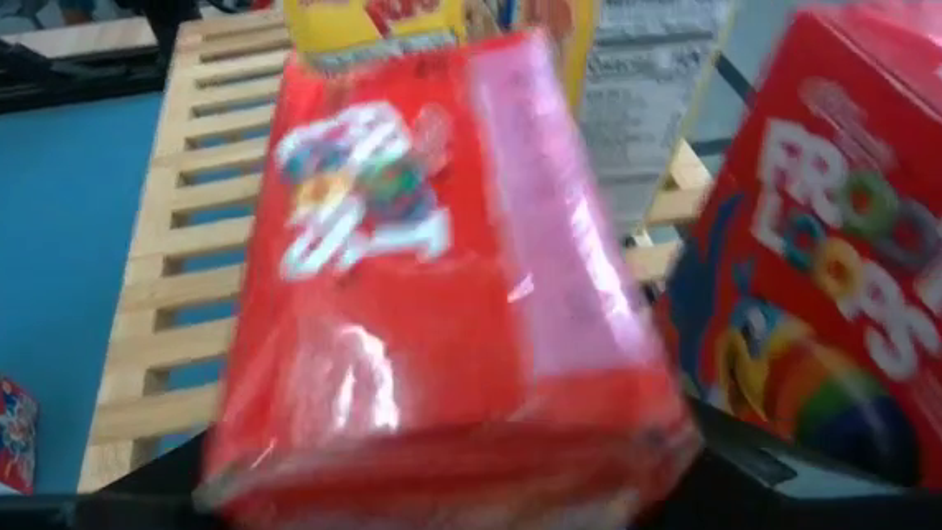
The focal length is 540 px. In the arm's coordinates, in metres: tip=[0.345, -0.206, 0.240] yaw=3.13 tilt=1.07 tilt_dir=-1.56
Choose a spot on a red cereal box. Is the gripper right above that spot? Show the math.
Red cereal box: pixel (429, 280)
Going straight down, the gripper lands at: (475, 383)
Error right in the picture ≈ -0.008 m
Error up in the picture ≈ -0.013 m, ignoring height (the point only appears above the landing spot because of the viewpoint)
Picture right, in the arm's axes = (cos(yaw), sin(yaw)) = (cos(3.13), sin(3.13)) = (-1.000, 0.012)
Picture up, in the arm's axes = (-sin(yaw), cos(yaw)) = (-0.012, -1.000)
Move = error right * picture right + error up * picture up = -0.008 * (-1.000, 0.012) + (-0.013) * (-0.012, -1.000) = (0.008, 0.013) m
New position = tip + move = (0.345, -0.206) + (0.008, 0.013) = (0.353, -0.193) m
Length of the move = sqrt(0.008^2 + 0.013^2) = 0.015 m
Lined up (within 0.02 m)? 0.015 < 0.02, so yes
